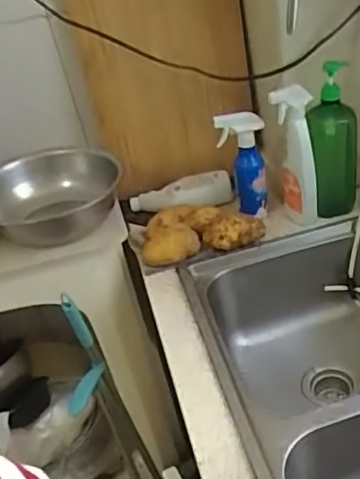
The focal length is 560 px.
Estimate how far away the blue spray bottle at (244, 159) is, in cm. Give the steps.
Edge pixels: (240, 111), (245, 214)
True size: about 20.2 cm
Size in pixels = sqrt((245 - 240)^2 + (214 - 111)^2) = 103 px
Distance = focal length * true size / size in pixels = 560 * 20.2 / 103 = 109.8 cm
